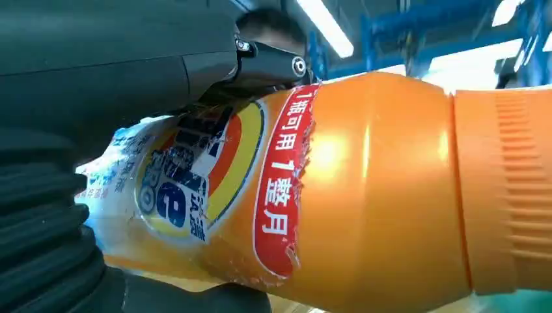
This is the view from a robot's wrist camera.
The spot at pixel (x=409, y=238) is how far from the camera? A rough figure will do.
about 0.07 m

